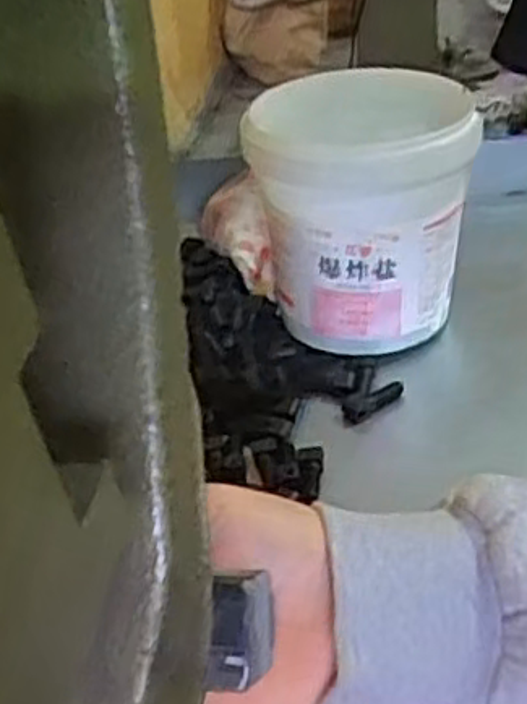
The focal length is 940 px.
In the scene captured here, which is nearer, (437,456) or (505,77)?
(437,456)

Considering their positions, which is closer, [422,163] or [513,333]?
[422,163]

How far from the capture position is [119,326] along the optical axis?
0.155 m

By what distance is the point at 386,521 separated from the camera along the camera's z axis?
324 mm

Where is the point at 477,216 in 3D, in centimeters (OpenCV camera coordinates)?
(14.6, -9.1, 65.8)

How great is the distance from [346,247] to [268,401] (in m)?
0.092

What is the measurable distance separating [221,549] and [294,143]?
9.98 inches

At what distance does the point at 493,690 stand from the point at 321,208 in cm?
27.4

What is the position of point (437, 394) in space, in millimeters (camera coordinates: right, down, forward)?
(95, 24, 514)

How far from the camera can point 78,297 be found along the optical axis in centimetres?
15.6

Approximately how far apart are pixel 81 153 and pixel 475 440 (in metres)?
0.381

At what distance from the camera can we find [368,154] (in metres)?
0.473

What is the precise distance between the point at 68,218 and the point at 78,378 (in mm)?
26

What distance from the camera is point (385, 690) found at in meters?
0.295

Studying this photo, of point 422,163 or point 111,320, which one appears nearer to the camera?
point 111,320

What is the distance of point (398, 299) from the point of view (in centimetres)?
52.7

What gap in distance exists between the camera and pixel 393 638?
0.295 m

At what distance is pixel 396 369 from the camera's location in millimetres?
532

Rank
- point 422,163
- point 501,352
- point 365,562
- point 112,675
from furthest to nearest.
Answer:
point 501,352 → point 422,163 → point 365,562 → point 112,675

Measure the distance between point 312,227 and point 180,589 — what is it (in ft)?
1.194

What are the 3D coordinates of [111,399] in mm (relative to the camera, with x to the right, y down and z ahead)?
(-25, 8, 155)

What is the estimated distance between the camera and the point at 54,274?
0.514 feet

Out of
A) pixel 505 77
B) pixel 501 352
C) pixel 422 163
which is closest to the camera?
pixel 422 163
